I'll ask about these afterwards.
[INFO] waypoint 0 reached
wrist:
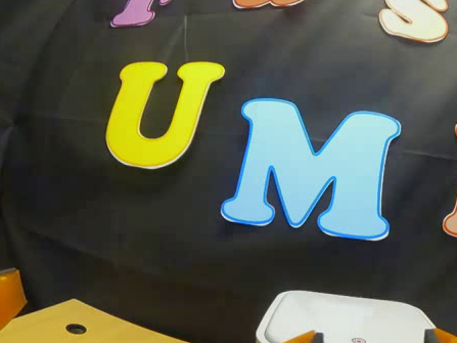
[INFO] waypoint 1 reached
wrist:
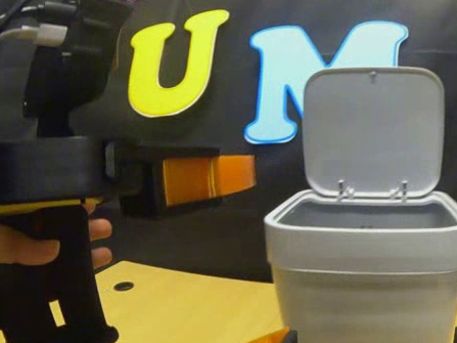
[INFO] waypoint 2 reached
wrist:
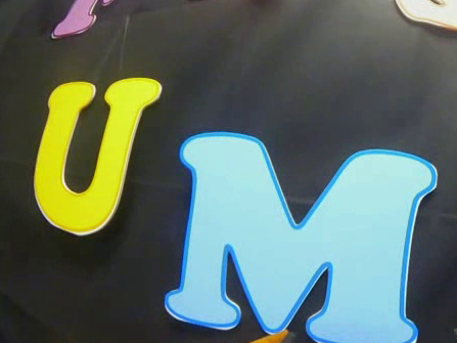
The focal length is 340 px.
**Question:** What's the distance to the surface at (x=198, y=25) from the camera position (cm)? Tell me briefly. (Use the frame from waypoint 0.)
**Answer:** 84.3 cm or so.

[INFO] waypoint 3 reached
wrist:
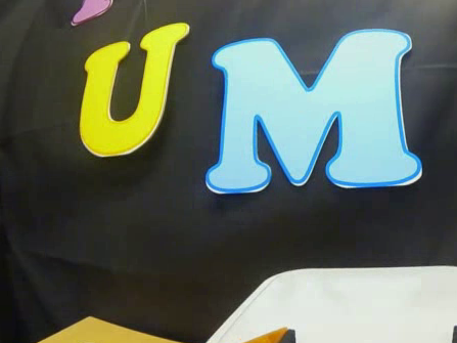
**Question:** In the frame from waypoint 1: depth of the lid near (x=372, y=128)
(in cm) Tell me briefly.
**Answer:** Somewhere near 39.6 cm.

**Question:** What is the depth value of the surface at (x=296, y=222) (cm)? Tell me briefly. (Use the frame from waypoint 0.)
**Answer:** Somewhere near 65.3 cm.

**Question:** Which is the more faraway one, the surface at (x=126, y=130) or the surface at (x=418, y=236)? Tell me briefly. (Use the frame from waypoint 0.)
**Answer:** The farther one is the surface at (x=126, y=130).

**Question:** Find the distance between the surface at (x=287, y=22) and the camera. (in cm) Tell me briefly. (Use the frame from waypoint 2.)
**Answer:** It's roughly 46.4 cm from the lens.

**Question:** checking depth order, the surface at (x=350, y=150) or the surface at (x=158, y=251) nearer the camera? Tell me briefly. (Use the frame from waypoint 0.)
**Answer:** It looks like the surface at (x=350, y=150) is nearer.

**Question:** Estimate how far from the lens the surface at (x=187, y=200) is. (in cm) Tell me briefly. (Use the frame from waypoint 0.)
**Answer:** Somewhere near 75.5 cm.

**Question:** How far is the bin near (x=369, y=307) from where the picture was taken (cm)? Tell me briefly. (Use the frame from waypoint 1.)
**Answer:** It's about 24.6 cm away.

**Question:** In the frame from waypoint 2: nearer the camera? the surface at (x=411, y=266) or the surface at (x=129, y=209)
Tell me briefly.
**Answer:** I'd say the surface at (x=411, y=266).

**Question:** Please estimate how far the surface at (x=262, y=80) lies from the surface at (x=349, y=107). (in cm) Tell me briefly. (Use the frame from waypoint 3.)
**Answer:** About 15.9 cm, straight-line.

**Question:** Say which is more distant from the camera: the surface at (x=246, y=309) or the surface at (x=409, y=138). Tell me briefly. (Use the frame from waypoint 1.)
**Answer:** The surface at (x=246, y=309) is further.

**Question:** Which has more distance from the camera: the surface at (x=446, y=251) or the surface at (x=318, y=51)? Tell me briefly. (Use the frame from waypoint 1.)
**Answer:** Probably the surface at (x=318, y=51).

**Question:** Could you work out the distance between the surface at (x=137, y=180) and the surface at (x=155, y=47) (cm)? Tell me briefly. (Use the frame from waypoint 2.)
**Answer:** Roughly 26.1 cm in a straight line.

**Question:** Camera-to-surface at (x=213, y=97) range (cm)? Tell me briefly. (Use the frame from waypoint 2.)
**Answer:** I'd say 47.6 cm.

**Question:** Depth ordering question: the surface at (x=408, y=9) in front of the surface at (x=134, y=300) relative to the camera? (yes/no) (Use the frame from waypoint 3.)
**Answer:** Yes.

